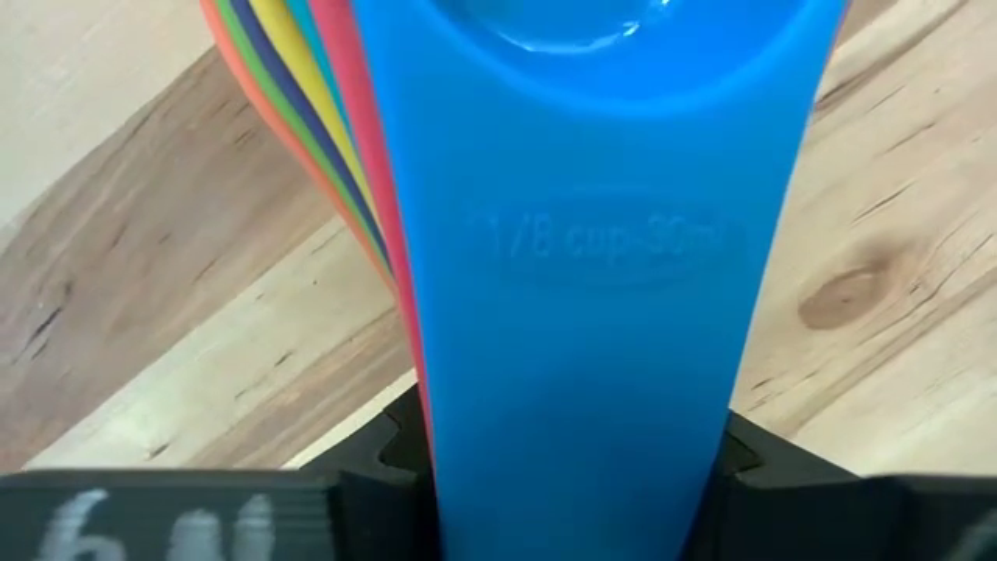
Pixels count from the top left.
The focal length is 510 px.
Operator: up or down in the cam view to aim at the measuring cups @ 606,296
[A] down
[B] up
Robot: [B]
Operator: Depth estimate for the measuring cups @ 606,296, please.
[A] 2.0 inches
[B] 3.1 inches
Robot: [A]
